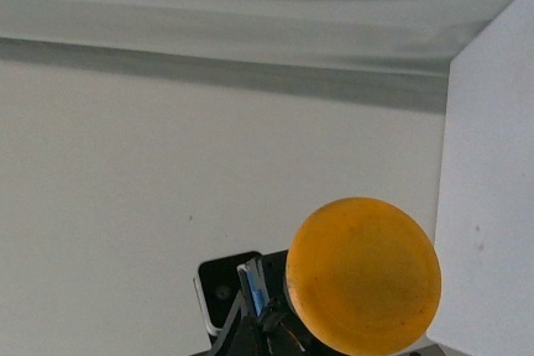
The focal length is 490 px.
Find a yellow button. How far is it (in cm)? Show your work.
Location: (362, 261)
Opposite edges: (286, 277), (440, 277)
Size in pixels = 440 - 286 = 154 px
Physical size ~ 3.4 cm
Depth = focal length * physical size / size in pixels = 490 * 3.4 / 154 = 10.8 cm
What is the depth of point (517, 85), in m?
0.614
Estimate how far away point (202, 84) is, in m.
0.868
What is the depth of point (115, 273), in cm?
85.6
